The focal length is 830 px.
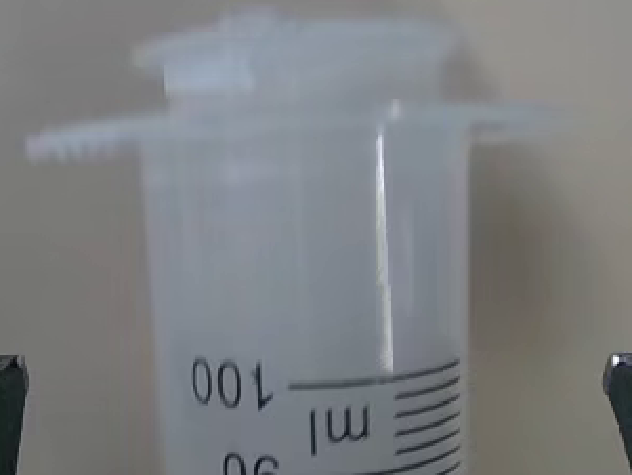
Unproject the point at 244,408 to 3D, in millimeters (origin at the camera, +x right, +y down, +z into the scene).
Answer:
(-8, 18, 85)

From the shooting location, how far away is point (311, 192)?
9.2 cm

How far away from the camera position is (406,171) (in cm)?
9.6

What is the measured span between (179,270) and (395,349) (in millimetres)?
25

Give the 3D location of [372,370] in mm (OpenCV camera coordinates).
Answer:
(6, 14, 86)

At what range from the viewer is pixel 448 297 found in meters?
0.095

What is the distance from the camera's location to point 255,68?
9.5 centimetres

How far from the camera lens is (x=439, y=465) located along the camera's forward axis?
90 millimetres

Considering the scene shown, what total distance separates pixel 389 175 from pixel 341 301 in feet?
0.054

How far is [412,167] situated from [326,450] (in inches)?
1.34

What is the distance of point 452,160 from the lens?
0.337ft

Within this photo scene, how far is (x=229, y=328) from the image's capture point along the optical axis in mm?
88

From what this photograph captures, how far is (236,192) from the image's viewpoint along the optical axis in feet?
0.303

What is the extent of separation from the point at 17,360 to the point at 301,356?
0.126 feet

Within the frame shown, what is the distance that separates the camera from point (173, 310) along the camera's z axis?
0.091 meters

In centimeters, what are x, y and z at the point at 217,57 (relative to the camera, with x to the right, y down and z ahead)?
(-1.1, -2.0, 9.6)

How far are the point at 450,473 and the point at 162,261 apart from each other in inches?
1.59
